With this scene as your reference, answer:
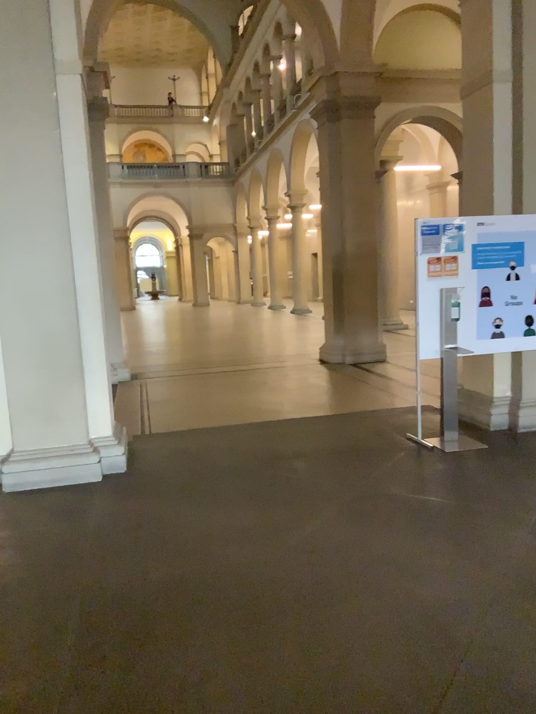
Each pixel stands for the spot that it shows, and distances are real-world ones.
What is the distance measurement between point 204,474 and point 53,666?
7.48 feet

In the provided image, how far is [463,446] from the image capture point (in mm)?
4863

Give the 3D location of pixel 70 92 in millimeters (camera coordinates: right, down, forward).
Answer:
(-1454, -1899, 4387)

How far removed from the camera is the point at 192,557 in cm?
323

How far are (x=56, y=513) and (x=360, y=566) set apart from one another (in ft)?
6.82

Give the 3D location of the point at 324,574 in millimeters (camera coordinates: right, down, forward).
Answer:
(287, 1135, 2992)

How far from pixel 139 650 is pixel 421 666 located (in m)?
1.13

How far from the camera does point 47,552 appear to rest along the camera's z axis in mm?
3381

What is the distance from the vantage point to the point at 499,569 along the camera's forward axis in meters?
2.95

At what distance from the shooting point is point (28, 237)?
14.5ft

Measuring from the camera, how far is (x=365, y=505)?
384cm

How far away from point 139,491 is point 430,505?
2024 mm

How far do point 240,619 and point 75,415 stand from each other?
2536 millimetres

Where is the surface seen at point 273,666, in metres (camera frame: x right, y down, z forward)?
(0.03, 1.24, 2.32)

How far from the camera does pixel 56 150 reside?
4414 millimetres

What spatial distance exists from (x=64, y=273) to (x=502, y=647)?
12.2ft

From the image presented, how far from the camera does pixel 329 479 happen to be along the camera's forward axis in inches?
171

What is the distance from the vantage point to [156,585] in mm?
2951
